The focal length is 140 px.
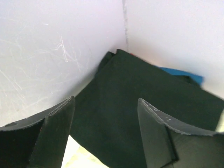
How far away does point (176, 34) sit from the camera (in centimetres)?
25.4

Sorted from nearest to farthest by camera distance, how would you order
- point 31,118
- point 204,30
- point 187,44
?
point 31,118, point 204,30, point 187,44

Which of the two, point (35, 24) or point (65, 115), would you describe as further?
point (35, 24)

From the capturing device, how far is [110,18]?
0.268 m

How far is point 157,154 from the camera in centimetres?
8.6

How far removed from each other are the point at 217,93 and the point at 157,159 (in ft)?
0.975

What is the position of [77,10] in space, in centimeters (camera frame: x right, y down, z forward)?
(-5.0, -10.8, 19.7)

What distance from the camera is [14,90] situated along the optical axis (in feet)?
0.614

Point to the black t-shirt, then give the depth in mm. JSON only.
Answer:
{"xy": [133, 101], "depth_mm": 283}

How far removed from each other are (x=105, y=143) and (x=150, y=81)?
0.155m

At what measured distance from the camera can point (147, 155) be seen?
0.108 metres

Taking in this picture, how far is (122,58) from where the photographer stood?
321 millimetres

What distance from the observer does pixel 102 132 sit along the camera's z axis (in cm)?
26.2

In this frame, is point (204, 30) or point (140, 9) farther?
point (140, 9)

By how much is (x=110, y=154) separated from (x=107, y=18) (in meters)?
0.254

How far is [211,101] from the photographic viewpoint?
257mm

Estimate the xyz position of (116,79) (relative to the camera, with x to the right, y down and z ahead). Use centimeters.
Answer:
(1.0, -1.2, 30.0)

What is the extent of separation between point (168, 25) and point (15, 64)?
25.5 centimetres
